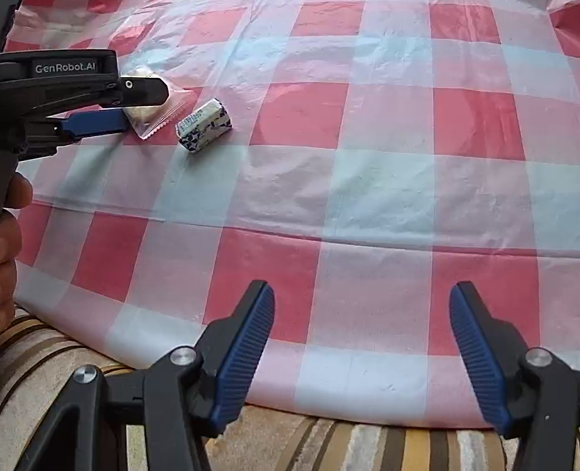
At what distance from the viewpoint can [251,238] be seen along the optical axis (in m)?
0.195

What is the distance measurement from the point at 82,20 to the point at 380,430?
1.814 feet

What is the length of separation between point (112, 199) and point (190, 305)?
10.5cm

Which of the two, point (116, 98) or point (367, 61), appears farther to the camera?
point (367, 61)

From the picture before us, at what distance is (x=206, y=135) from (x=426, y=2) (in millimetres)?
213

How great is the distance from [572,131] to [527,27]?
0.368ft

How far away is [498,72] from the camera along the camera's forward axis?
0.199 meters

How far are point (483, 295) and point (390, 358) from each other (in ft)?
0.176

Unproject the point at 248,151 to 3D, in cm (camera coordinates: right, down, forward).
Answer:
(-2.6, -5.1, 21.8)

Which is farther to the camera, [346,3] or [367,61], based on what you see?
[346,3]

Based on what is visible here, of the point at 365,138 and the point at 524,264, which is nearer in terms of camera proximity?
the point at 524,264

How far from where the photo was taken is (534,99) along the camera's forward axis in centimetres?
18.4

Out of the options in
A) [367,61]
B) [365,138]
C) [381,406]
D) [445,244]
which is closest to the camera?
[381,406]

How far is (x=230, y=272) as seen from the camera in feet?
0.623

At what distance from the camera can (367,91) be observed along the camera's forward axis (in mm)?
216

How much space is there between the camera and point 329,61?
0.235 metres

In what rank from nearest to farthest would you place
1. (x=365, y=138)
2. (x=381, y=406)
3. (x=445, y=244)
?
(x=381, y=406)
(x=445, y=244)
(x=365, y=138)

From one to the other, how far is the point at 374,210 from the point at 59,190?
0.820ft

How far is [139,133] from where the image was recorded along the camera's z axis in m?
0.249

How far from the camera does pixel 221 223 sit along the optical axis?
0.665 ft

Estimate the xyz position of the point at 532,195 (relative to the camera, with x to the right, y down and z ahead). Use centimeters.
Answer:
(13.1, -1.9, 16.3)

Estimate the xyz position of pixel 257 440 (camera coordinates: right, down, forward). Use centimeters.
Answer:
(-1.7, 8.3, 12.9)

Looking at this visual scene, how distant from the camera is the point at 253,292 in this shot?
0.364ft
